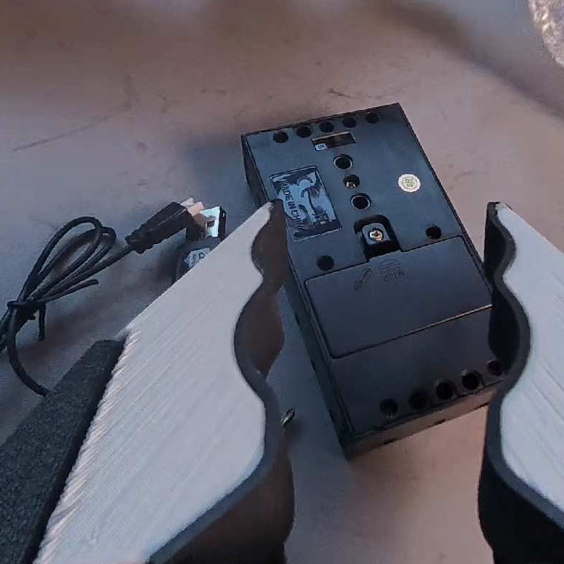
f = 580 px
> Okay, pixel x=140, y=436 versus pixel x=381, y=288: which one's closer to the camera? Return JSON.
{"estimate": "pixel x=140, y=436"}
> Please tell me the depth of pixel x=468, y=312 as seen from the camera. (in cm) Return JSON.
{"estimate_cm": 16.1}
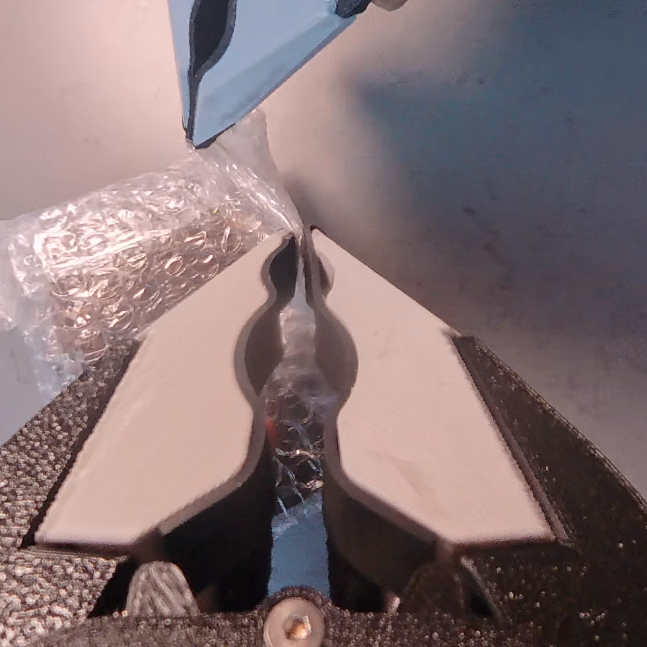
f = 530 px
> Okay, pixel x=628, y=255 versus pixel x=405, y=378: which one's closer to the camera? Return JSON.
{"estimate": "pixel x=405, y=378"}
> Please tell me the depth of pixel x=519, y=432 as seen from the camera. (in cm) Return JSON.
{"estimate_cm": 8.0}
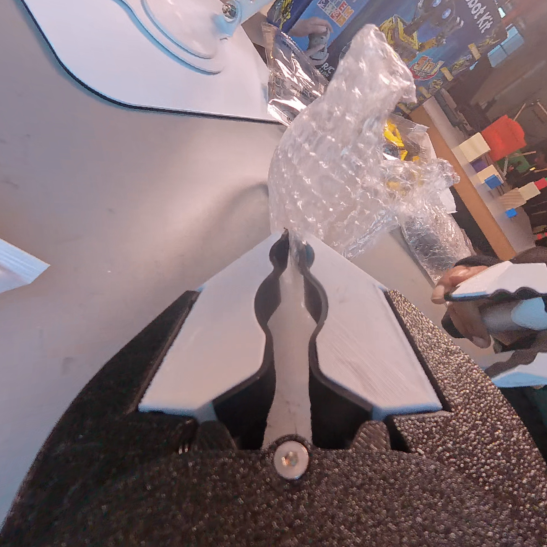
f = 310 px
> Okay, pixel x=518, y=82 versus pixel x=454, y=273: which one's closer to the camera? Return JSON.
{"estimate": "pixel x=454, y=273"}
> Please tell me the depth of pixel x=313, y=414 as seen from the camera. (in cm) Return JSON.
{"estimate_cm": 18.3}
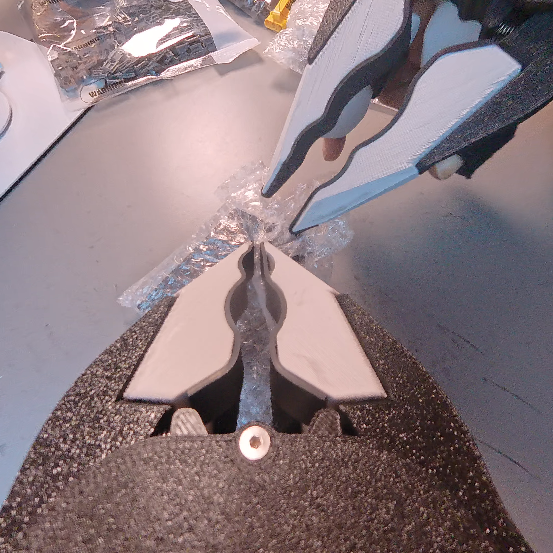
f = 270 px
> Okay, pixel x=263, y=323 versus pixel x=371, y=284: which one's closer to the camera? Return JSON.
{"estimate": "pixel x=263, y=323"}
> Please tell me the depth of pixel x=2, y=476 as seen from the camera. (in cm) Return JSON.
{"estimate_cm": 14.9}
